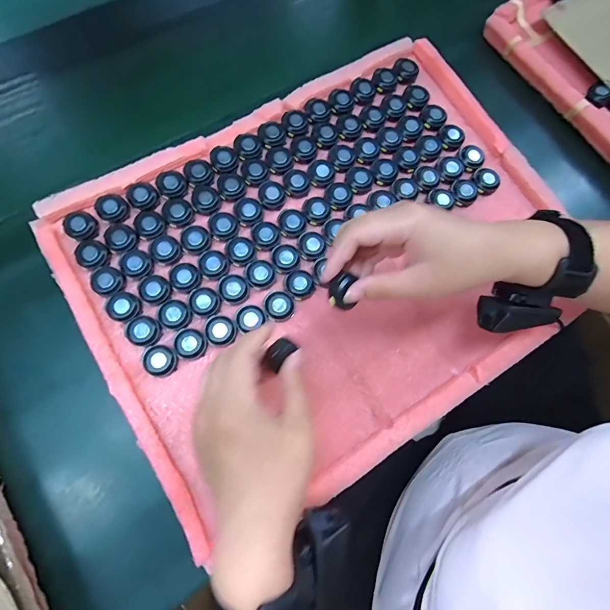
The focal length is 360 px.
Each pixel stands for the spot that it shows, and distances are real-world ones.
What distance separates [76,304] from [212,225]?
14.8cm

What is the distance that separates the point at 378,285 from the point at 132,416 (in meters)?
0.240

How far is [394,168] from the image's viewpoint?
1.320 ft

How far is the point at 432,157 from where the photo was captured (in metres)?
0.412

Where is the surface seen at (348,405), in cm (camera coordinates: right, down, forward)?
(4.2, 9.7, 35.0)

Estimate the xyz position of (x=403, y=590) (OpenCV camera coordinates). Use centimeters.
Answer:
(9.9, 28.8, 36.6)

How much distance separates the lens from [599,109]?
0.433 m

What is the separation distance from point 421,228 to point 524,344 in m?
0.209

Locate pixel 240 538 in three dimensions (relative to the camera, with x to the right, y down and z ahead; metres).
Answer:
(-0.038, 0.139, 0.217)

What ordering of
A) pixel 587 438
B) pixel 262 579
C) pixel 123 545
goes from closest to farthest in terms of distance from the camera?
1. pixel 262 579
2. pixel 587 438
3. pixel 123 545

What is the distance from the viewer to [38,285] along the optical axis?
364 millimetres

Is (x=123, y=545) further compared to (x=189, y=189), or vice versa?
(x=189, y=189)

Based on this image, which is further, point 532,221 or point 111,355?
point 111,355

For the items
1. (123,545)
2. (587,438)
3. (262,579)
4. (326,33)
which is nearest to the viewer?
(262,579)

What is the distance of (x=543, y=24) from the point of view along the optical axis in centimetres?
47.0

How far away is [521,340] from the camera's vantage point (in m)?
0.366

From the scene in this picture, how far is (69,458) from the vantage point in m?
0.336

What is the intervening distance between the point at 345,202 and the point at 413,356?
0.576 feet

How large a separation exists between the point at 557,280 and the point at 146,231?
1.193 feet

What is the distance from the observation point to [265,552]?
21.6cm

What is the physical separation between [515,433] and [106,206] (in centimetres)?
49.3

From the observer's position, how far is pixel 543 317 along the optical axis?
316 mm
